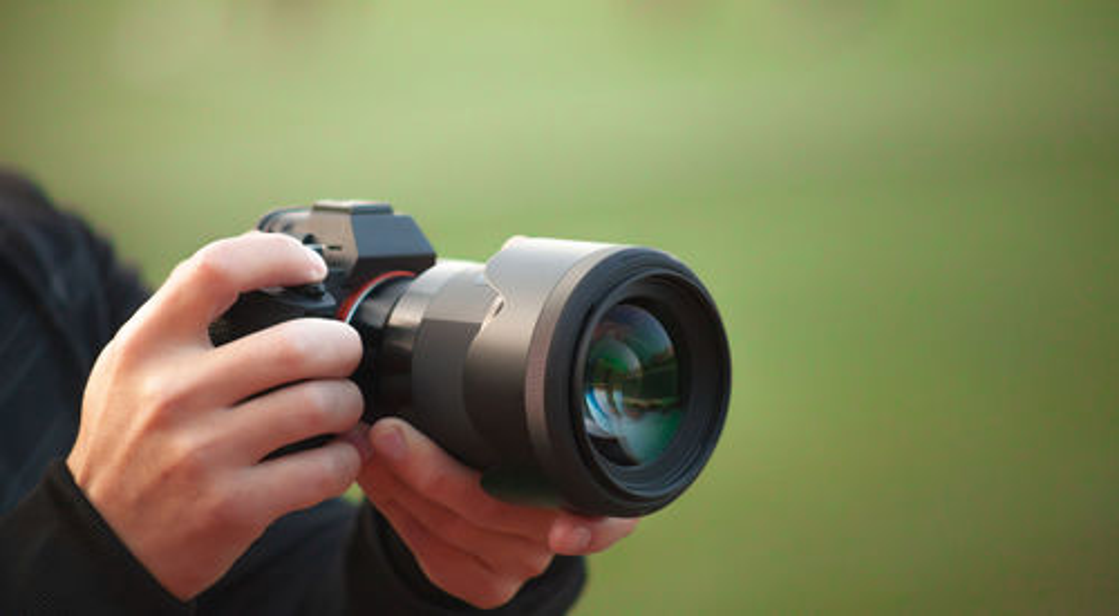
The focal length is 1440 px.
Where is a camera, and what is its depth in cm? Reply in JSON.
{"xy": [520, 355], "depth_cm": 49.4}
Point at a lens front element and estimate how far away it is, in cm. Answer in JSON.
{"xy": [632, 386], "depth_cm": 53.3}
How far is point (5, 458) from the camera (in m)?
0.675
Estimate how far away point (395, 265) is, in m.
0.586
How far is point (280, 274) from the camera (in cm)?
53.0
